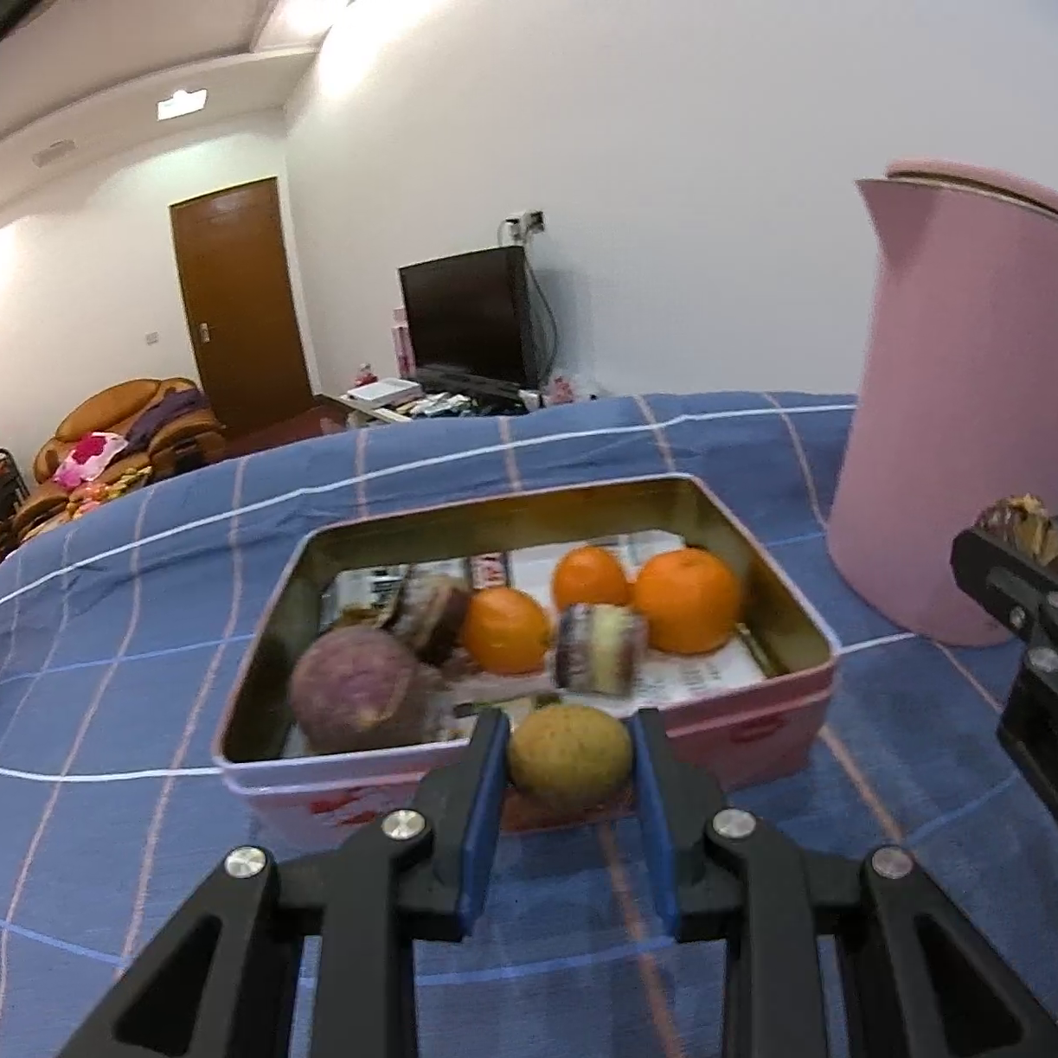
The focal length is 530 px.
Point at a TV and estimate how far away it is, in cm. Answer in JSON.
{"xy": [467, 317], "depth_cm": 153.5}
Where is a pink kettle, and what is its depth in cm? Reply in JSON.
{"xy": [982, 399], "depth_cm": 15.0}
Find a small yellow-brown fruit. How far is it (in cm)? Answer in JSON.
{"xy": [571, 755], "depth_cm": 10.0}
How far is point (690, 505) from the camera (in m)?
0.263
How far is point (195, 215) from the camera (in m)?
2.445
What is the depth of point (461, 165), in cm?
142.9
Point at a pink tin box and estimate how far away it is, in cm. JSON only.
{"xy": [791, 719], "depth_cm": 14.7}
